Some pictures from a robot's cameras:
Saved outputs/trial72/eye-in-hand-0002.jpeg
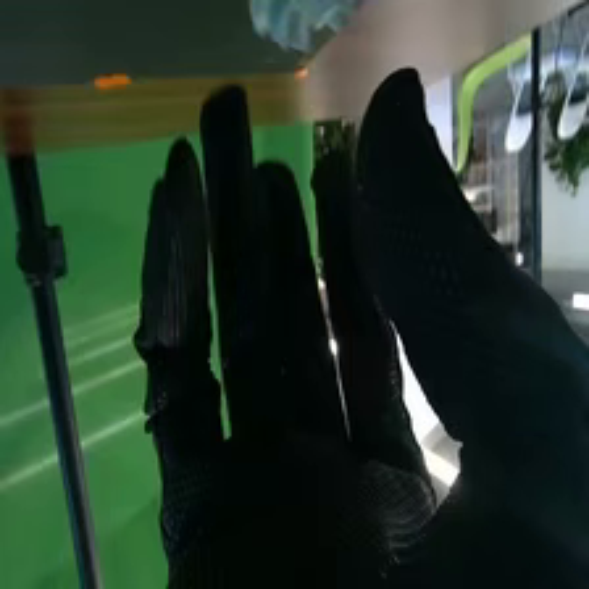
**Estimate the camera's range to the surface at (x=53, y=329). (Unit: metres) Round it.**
Around 0.30m.

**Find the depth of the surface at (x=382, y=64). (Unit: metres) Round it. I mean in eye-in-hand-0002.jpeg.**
Around 0.30m.

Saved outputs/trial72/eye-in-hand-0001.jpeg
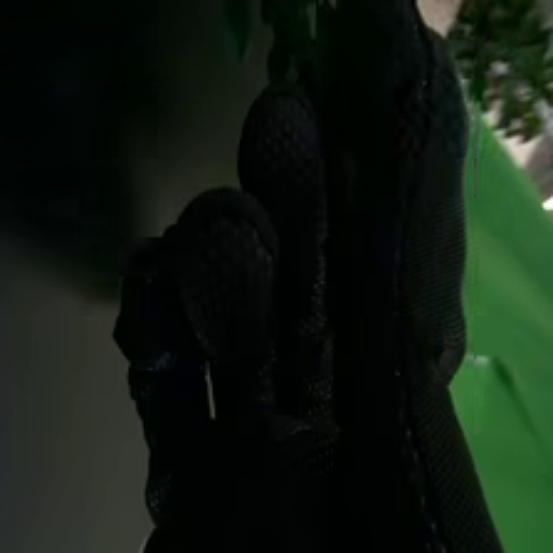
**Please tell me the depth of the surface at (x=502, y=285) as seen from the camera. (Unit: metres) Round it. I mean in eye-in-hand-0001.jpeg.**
Around 1.10m.

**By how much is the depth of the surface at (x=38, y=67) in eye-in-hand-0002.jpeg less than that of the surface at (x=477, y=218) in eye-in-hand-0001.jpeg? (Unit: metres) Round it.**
0.97m.

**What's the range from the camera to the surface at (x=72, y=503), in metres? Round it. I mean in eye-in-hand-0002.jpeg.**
Around 0.31m.

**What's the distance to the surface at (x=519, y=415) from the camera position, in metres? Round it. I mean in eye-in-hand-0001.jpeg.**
Around 1.08m.

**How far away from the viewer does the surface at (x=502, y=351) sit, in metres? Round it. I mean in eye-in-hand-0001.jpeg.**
Around 1.10m.

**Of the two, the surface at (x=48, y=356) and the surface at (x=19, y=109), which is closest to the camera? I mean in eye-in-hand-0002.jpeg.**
The surface at (x=19, y=109).

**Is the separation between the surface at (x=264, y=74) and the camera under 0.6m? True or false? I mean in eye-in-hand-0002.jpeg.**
True.

